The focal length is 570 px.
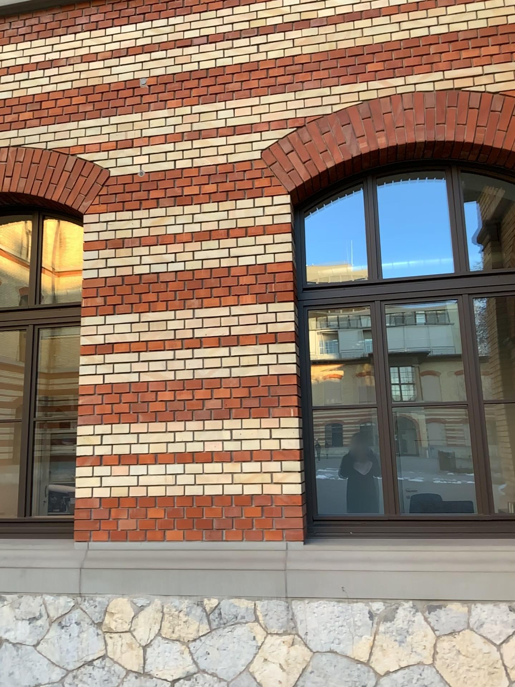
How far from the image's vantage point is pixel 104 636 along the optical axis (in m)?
3.60

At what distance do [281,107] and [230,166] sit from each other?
0.57m

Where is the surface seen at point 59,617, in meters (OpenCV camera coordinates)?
(-1.27, 1.81, 3.67)

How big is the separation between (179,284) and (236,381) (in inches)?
31.8

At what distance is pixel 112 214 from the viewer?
4.25 metres

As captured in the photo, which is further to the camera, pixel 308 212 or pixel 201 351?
pixel 308 212

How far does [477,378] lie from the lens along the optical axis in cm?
379

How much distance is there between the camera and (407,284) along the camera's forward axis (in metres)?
3.98

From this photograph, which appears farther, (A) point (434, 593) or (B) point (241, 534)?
(B) point (241, 534)

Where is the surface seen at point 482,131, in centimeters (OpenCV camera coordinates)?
(153, -138, 384)

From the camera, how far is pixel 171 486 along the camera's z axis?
3799 millimetres

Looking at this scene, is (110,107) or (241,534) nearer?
(241,534)

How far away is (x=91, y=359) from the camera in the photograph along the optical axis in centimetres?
407

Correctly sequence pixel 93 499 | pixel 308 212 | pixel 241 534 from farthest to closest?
pixel 308 212
pixel 93 499
pixel 241 534

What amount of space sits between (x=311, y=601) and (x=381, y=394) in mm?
1386

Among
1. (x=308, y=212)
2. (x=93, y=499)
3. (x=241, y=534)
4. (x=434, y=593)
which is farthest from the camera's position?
(x=308, y=212)

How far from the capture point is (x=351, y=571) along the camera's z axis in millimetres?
3412

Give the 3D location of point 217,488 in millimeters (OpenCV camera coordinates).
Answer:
(-257, 999, 3738)

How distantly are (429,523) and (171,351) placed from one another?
6.68ft

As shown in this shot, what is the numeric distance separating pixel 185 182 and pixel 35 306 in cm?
155

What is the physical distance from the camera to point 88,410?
4004 mm

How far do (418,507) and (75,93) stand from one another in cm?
401

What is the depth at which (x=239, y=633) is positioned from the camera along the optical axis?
11.3 ft
